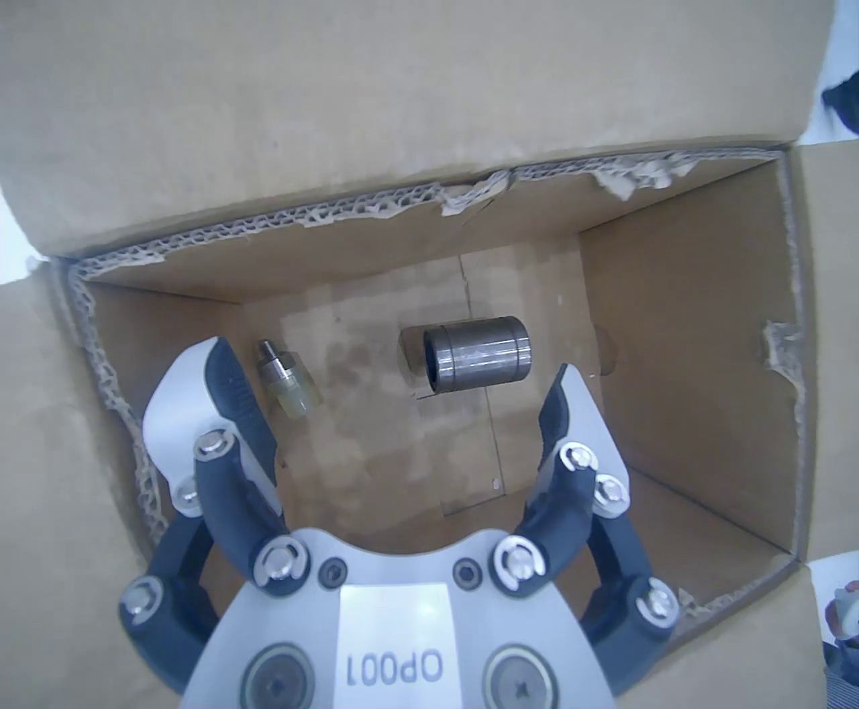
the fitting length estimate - 6.1 cm.
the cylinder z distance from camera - 21.6 cm.
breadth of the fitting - 2.8 cm.
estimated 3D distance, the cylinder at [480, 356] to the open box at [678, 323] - 13.7 cm.
